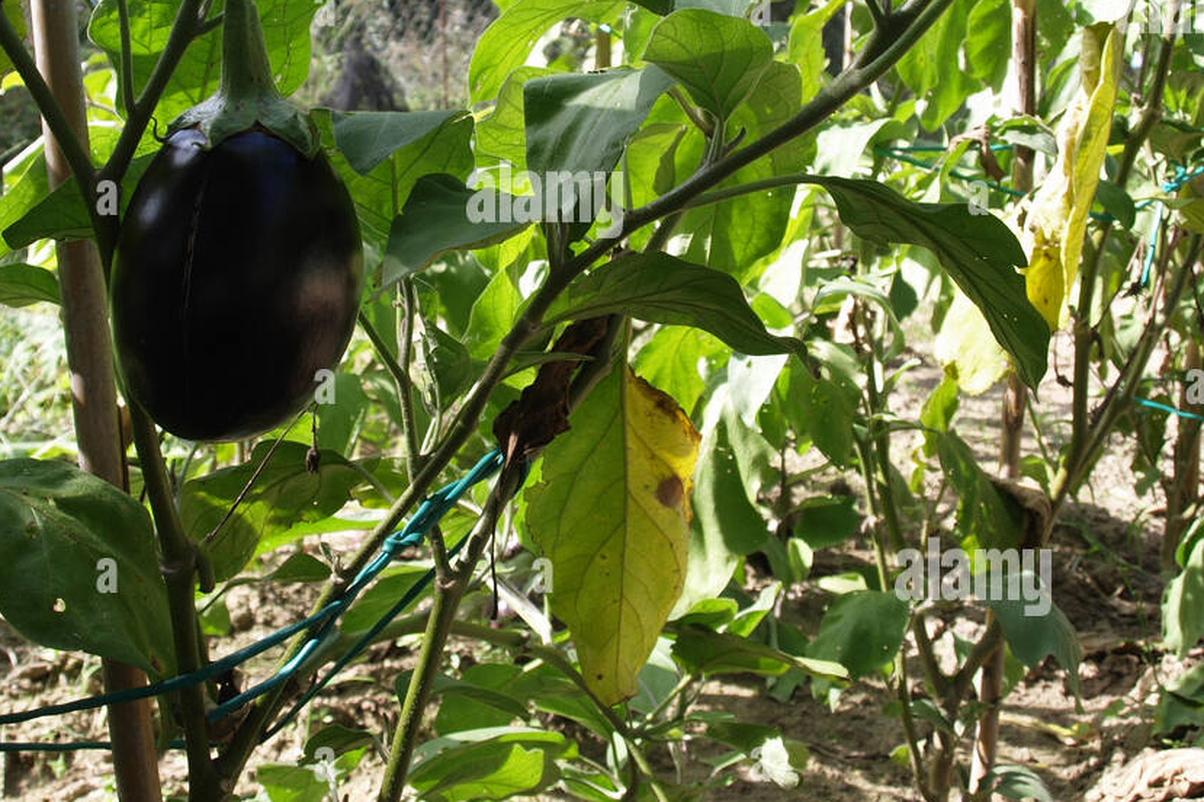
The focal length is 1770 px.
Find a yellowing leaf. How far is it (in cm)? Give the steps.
Pixel: (617, 525)
Opposite edges: (606, 702), (625, 369)
Apparent size = √((625 - 606)² + (702 - 369)²) = 334 px
Real size ≈ 15.5 cm
Distance = focal length × real size / apparent size = 1770 × 15.5 / 334 = 82.1 cm
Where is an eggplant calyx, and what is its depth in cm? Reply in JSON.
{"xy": [249, 73], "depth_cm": 64.8}
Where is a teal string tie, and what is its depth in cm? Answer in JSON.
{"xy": [218, 666], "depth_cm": 71.1}
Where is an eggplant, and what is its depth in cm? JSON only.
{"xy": [236, 256], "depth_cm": 61.8}
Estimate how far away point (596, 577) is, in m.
0.823
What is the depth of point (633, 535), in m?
0.820
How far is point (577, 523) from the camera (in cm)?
82.3
